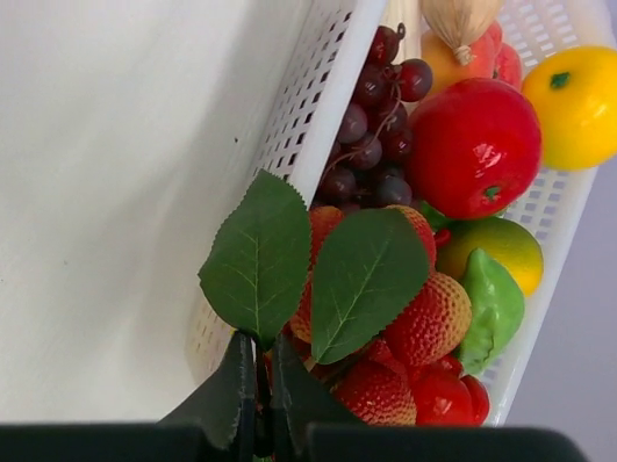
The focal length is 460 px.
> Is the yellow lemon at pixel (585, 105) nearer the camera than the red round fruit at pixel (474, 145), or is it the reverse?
the red round fruit
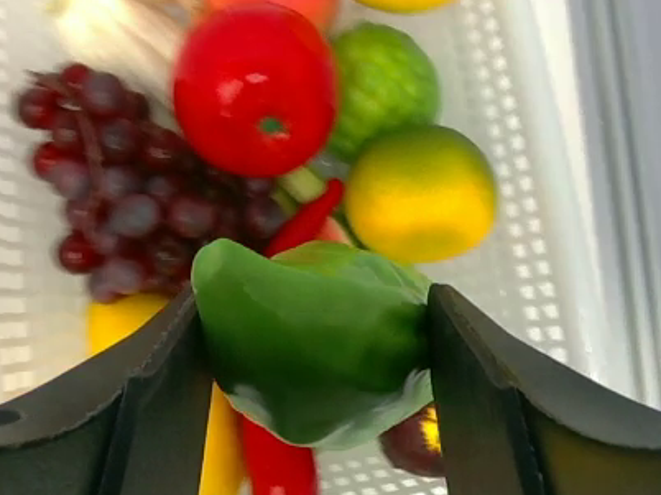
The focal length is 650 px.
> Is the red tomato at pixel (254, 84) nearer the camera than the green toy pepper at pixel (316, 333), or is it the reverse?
the green toy pepper
